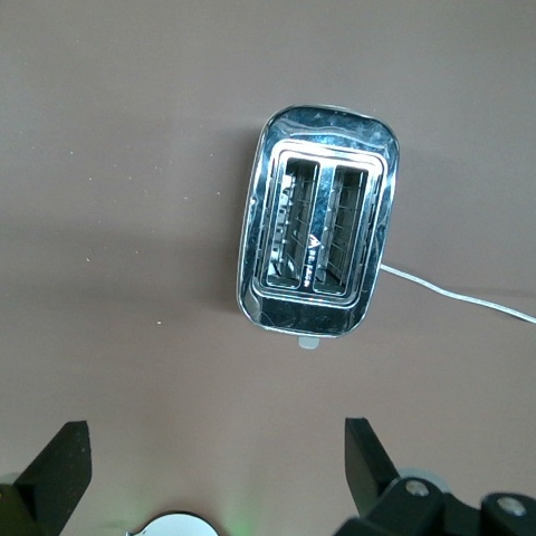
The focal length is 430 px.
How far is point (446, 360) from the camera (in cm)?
67.5
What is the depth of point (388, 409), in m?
0.691
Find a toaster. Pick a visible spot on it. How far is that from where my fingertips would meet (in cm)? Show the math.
Where the fingertips would meet: at (217, 427), depth ~ 16.4 cm
Toaster: at (316, 235), depth ~ 45.6 cm
Ahead = object depth - fingertip depth = 45.6 - 16.4 = 29.2 cm
Right of the fingertips ~ 8.5 cm
Down from the fingertips ~ -9.6 cm
Total distance = sqrt(ahead**2 + right**2 + down**2) = sqrt(29.2**2 + 8.5**2 + (-9.6)**2) = 31.9 cm
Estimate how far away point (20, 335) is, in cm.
66.4
